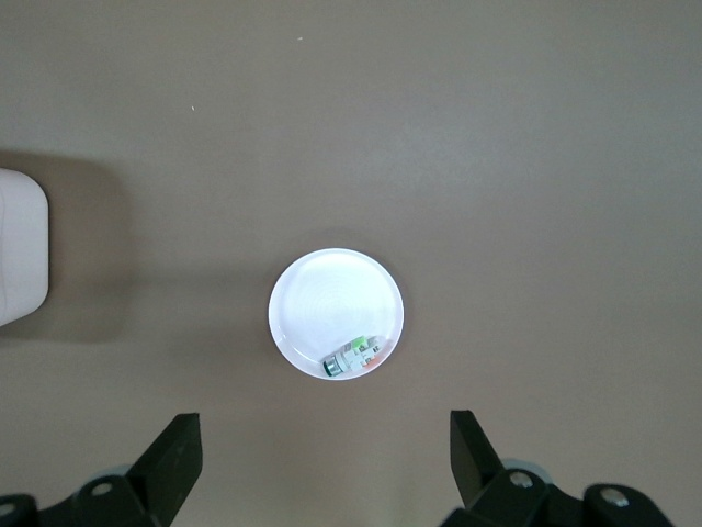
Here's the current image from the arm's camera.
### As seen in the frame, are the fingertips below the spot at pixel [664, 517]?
no

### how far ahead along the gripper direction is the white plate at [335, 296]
approximately 42.7 cm

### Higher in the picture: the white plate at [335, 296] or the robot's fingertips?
the white plate at [335, 296]

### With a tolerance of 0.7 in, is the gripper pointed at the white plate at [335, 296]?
no

